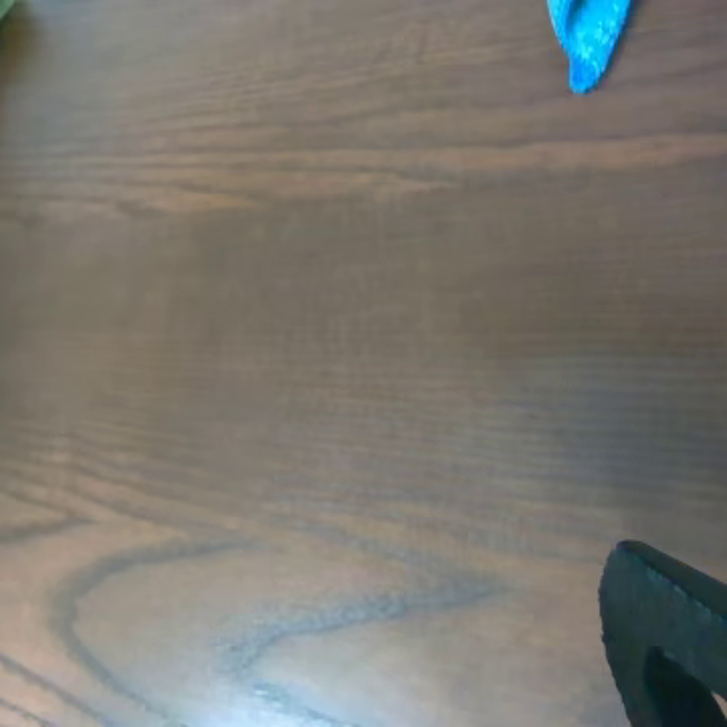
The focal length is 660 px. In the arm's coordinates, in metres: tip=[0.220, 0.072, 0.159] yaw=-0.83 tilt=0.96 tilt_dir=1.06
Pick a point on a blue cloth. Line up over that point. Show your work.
Blue cloth: pixel (594, 49)
Where the gripper would land: (460, 651)
Offset right in the picture ~ 0.093 m
Offset up in the picture ~ 0.247 m
Picture right, in the arm's axes = (cos(yaw), sin(yaw)) = (cos(-0.83), sin(-0.83)) = (0.675, -0.738)
Picture up, in the arm's axes = (-sin(yaw), cos(yaw)) = (0.738, 0.675)
Move = offset right * picture right + offset up * picture up = 0.093 * (0.675, -0.738) + 0.247 * (0.738, 0.675) = (0.245, 0.098) m
New position = tip + move = (0.220, 0.072) + (0.245, 0.098) = (0.465, 0.170) m
Distance to move = sqrt(0.245**2 + 0.098**2) = 0.264 m
Lined up to begin with (within 0.02 m)? 0.264 >= 0.02, so no
